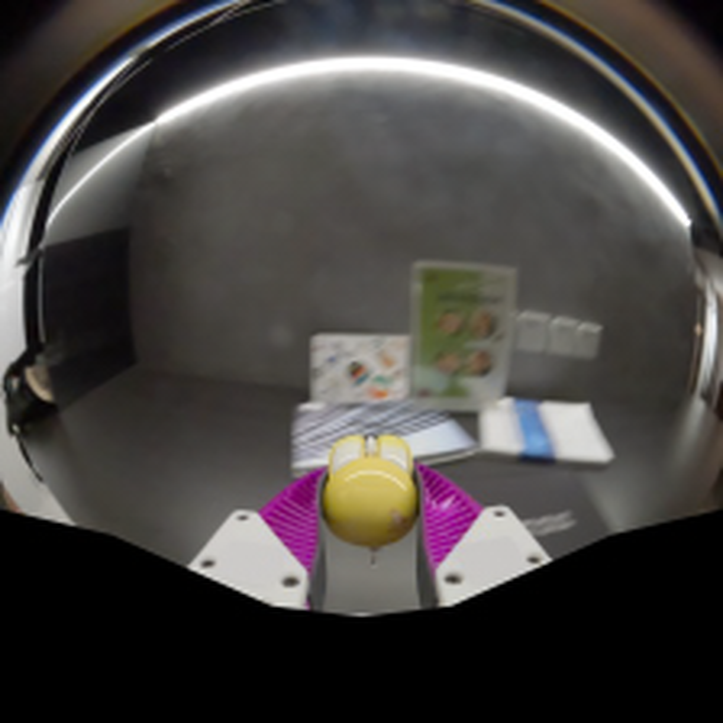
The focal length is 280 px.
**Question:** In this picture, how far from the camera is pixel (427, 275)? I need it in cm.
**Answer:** 52.8

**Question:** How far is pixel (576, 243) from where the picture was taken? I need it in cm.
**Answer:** 52.4

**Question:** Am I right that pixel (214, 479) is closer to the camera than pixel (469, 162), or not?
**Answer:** Yes.

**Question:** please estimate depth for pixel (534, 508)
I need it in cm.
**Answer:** 31.3

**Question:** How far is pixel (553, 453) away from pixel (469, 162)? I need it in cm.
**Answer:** 65.2

